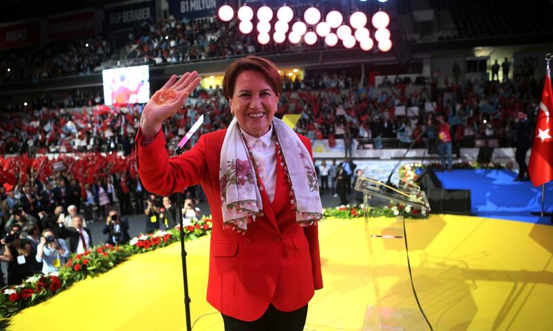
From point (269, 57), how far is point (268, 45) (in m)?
0.98

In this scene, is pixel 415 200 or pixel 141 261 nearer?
pixel 415 200

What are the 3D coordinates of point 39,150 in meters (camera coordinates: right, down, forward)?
(-11.81, -0.76, 21.67)

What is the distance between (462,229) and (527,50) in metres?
16.2

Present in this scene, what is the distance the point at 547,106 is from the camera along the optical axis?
5.97 metres

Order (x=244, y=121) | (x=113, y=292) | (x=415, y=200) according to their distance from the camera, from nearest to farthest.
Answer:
(x=244, y=121)
(x=415, y=200)
(x=113, y=292)

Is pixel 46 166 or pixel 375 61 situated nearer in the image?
pixel 46 166

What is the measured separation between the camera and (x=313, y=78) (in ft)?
65.1

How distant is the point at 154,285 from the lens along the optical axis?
15.5ft

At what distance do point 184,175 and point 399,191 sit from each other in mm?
2101

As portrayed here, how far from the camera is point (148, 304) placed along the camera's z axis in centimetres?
422

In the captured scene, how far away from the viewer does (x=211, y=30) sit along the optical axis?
2411cm

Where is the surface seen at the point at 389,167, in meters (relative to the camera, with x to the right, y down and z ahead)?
(3.49, 0.06, 13.40)

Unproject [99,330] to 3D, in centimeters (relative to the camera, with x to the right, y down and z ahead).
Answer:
(-152, 142, 374)

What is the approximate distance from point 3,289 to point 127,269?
4.20 feet

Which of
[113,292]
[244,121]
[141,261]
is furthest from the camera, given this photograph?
[141,261]

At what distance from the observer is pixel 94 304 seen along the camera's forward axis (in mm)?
4297

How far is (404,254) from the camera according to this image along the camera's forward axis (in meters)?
5.32

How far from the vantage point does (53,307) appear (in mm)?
4324

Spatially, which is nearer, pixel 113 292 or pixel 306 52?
pixel 113 292

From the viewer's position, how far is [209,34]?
24.1m

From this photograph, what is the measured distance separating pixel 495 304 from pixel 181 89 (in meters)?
3.57

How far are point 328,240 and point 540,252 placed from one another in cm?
261
